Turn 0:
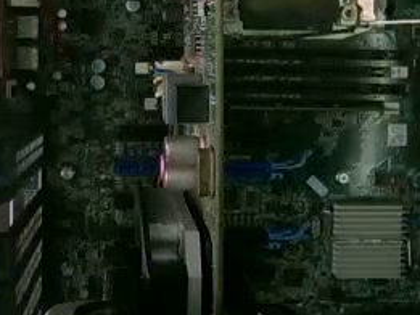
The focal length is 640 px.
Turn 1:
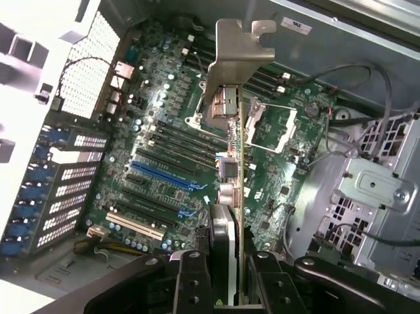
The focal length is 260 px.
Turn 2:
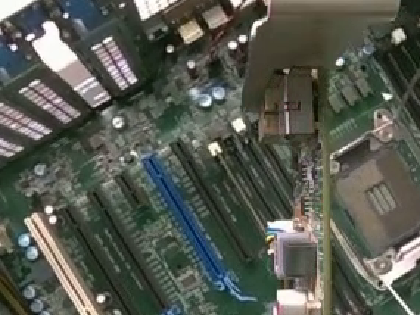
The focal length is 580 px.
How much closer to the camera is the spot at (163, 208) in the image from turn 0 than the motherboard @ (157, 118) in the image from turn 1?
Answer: 23 centimeters.
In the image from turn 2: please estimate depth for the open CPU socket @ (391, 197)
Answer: 37 centimeters.
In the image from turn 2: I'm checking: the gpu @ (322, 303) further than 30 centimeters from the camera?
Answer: No.
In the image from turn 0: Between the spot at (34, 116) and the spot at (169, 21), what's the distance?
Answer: 10 centimeters.
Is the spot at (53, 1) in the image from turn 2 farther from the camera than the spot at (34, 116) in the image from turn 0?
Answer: No.
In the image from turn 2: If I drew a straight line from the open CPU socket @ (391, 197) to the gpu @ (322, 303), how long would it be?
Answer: 26 centimeters.
